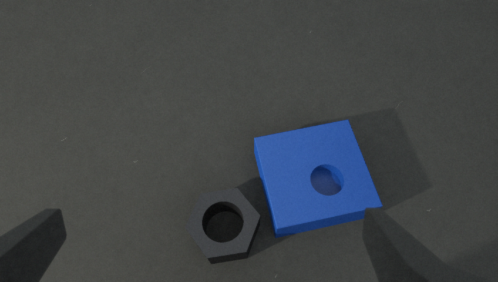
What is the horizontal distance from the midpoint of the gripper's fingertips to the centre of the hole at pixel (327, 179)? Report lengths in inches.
3.1

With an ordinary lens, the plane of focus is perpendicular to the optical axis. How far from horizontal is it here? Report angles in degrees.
28

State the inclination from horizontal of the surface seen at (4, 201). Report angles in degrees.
0

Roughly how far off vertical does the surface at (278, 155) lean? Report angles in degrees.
90

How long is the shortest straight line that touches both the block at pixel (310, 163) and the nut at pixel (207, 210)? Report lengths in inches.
0.3

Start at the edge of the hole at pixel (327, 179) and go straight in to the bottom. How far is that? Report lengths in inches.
0.3

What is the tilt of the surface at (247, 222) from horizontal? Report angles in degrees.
0

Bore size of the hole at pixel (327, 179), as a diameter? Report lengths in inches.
0.8

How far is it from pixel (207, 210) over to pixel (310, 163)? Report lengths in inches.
2.7

